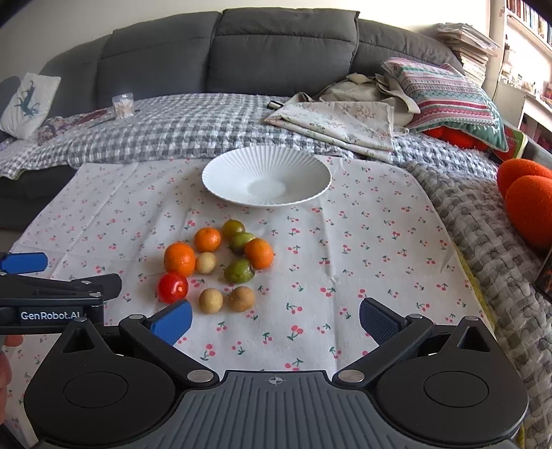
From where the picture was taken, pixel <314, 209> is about 41 cm away.
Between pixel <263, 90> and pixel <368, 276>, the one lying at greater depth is pixel <263, 90>.
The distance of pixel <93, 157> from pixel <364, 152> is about 67 cm.
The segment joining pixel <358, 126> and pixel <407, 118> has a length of 16 cm.
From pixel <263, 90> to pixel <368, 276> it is 86 cm.
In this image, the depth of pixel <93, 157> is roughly 52 cm.
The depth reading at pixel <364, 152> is 52 cm.
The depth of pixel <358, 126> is 59 cm.
